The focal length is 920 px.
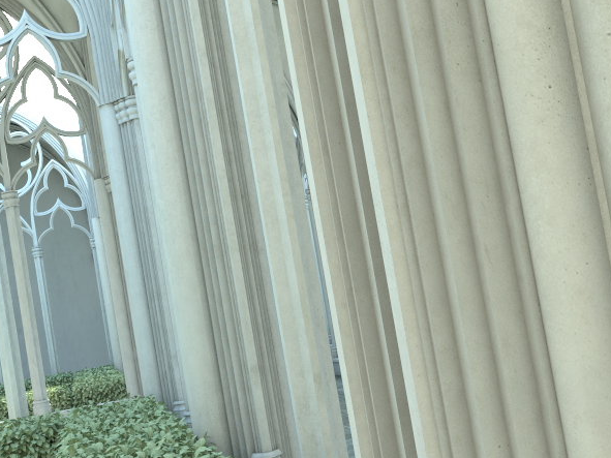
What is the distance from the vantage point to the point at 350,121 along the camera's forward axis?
1979 millimetres

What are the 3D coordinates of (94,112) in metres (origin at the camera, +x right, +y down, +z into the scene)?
(-3.31, -1.83, 14.32)

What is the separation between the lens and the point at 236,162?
17.4 feet

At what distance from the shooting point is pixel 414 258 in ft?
5.24

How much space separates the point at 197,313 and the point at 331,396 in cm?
165

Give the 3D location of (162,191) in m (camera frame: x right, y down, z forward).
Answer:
(-0.83, -0.22, 5.33)

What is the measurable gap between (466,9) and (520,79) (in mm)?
168

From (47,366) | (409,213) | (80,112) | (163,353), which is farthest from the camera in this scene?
(47,366)

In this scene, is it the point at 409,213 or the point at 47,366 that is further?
the point at 47,366

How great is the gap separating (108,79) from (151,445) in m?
5.75

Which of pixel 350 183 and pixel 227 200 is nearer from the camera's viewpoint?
pixel 350 183

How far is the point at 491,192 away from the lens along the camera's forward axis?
1553mm

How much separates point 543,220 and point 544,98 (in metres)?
0.19

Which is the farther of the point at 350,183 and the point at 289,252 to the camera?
the point at 289,252

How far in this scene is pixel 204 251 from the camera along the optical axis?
5.26 m

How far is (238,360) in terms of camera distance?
513 cm

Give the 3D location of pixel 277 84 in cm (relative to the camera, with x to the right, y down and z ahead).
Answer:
(-12, -61, 387)

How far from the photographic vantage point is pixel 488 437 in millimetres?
1531

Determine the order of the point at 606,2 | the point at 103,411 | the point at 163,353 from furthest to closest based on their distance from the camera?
1. the point at 163,353
2. the point at 103,411
3. the point at 606,2

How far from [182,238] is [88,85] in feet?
16.9

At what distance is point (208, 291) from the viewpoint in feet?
17.2

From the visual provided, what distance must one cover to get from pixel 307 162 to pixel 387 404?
0.56 m

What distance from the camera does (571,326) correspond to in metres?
1.47
